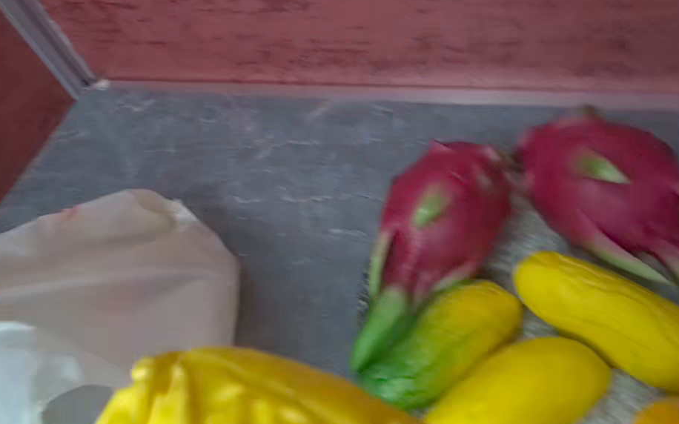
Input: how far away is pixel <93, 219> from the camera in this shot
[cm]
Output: 40.5 centimetres
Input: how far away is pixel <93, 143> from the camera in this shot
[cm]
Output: 66.2 centimetres
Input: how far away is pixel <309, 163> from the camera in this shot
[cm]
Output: 53.8 centimetres
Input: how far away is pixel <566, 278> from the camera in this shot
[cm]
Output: 35.2 centimetres
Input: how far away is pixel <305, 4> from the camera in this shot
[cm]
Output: 53.5 centimetres
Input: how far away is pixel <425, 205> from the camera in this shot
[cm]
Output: 36.3 centimetres
